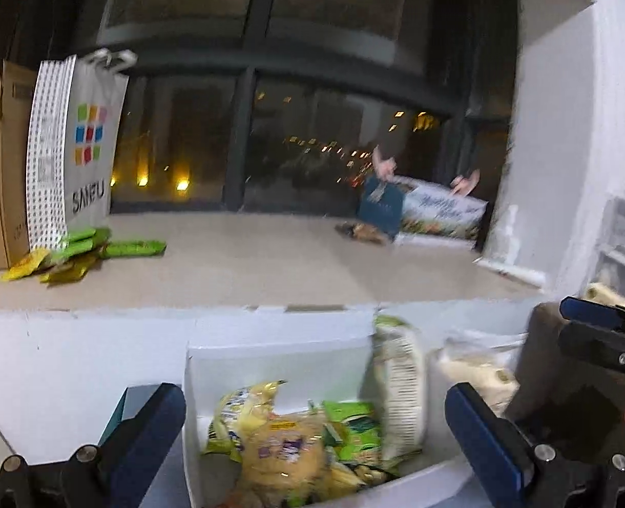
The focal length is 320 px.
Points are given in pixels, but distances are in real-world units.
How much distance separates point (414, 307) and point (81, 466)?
1.626 ft

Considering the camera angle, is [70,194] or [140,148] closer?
[70,194]

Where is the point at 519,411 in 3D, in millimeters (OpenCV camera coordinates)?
(733, 528, 830)

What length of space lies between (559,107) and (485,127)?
329 millimetres

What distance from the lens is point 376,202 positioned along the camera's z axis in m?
0.89

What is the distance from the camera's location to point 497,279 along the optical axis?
67.7 centimetres

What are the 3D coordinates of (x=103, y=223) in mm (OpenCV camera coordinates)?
(-545, -96, 695)

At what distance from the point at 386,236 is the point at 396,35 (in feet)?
2.31

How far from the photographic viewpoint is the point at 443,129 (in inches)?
39.91

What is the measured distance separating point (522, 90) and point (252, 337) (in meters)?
0.98

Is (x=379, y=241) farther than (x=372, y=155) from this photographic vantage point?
No

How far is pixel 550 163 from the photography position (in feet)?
2.11

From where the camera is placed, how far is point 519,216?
754mm

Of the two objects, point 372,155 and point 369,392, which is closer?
point 369,392

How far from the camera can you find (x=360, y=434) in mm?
349

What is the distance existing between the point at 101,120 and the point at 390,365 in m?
0.81

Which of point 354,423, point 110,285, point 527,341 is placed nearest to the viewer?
point 354,423

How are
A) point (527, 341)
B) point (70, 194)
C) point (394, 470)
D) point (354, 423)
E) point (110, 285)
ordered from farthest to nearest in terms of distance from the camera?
point (527, 341), point (70, 194), point (110, 285), point (354, 423), point (394, 470)

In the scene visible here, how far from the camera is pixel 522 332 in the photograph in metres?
0.64

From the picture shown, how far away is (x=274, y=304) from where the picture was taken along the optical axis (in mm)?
421

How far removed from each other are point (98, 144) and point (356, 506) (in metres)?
0.86

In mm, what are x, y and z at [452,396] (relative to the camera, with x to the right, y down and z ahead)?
(51, 51, 98)

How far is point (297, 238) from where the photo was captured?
2.404 ft
